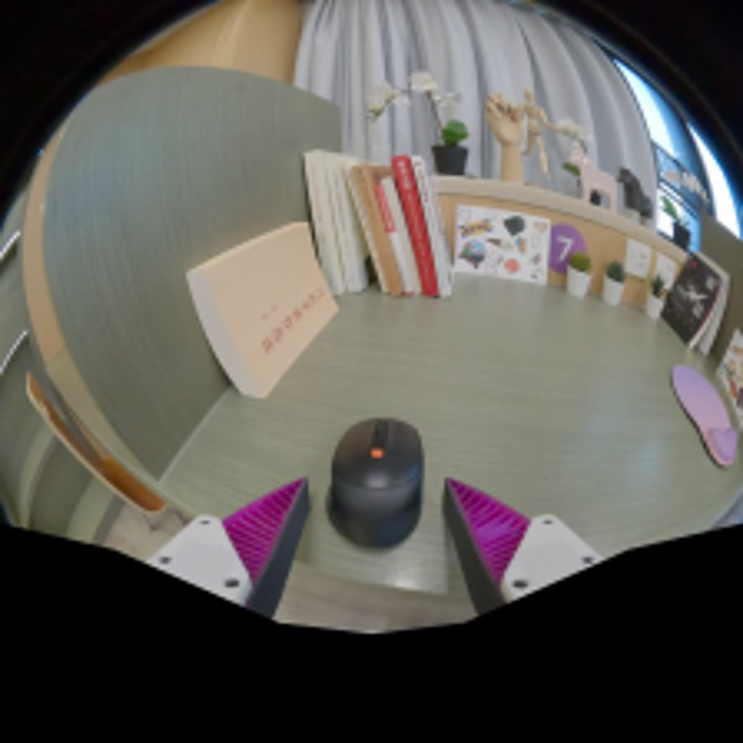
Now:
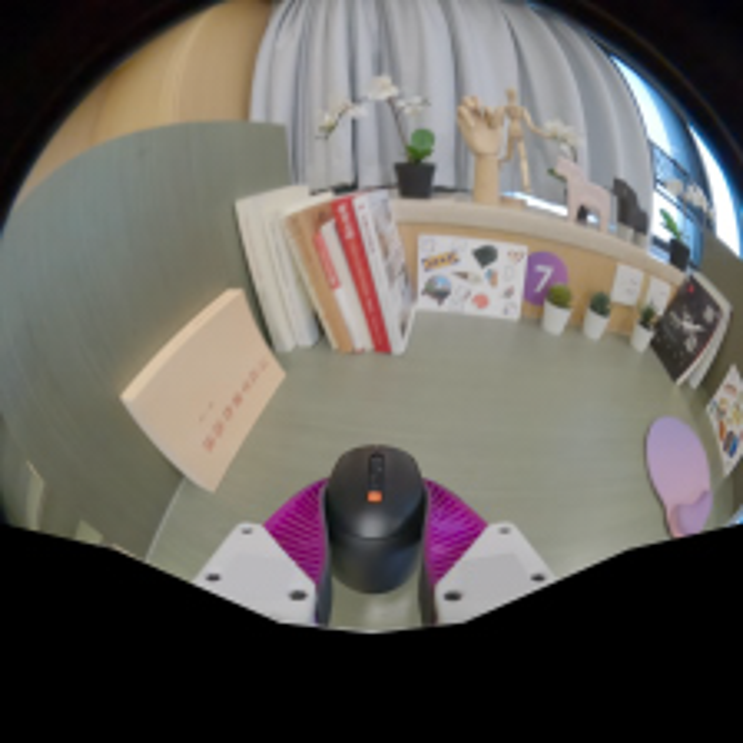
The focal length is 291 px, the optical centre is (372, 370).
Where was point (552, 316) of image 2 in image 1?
[575, 280]
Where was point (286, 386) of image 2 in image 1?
[339, 319]
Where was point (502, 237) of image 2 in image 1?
[528, 210]
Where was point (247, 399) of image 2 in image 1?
[305, 318]
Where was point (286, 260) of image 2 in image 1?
[346, 207]
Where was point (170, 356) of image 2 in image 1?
[245, 250]
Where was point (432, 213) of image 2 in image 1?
[468, 187]
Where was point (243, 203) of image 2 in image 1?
[310, 155]
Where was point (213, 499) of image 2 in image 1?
[264, 404]
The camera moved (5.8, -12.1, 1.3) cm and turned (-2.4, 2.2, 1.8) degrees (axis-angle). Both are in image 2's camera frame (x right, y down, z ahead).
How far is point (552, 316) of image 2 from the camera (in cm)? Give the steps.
Same point in image 1: (575, 280)
Lens distortion: too large to triangulate
Depth by eye ≈ 47.0 cm
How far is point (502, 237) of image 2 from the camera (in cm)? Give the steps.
Same point in image 1: (528, 210)
Lens distortion: too large to triangulate
Depth by eye ≈ 46.0 cm
